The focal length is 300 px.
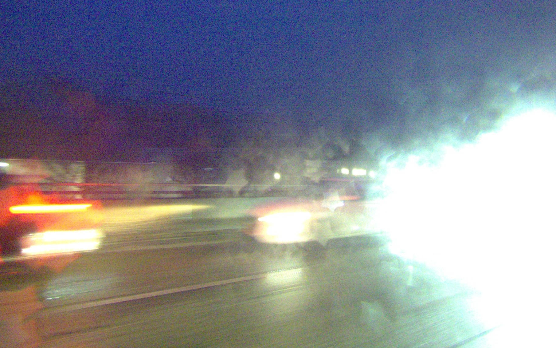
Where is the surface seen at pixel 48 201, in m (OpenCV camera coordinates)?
(-3.03, 0.35, 4.01)

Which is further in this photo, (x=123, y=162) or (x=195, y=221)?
(x=123, y=162)

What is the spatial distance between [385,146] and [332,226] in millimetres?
25318

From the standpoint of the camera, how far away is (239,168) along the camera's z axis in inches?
1443

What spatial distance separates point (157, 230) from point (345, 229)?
419cm

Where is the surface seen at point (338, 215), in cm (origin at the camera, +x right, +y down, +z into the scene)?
(130, 84, 636)

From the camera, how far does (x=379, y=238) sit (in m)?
7.18

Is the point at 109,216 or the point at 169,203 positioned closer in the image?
the point at 109,216

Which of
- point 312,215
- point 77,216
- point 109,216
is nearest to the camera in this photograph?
point 77,216

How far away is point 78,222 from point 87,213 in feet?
0.61

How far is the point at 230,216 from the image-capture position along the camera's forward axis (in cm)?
793

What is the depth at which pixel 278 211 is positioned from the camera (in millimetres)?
6554

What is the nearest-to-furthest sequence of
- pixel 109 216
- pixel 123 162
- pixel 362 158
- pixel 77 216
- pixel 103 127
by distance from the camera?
pixel 77 216
pixel 109 216
pixel 103 127
pixel 123 162
pixel 362 158

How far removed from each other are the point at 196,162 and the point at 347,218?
1213 inches

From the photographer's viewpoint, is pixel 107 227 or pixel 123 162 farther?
pixel 123 162

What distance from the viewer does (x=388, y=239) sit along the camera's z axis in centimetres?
710

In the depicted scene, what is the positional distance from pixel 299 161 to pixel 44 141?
52305mm

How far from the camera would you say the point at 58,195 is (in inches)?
158

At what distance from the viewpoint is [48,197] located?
3945mm

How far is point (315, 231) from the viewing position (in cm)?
608

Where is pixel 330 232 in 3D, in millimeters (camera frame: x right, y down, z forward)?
(1092, 1160, 6248)

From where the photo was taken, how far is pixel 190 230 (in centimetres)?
727

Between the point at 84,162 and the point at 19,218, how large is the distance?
3258 cm
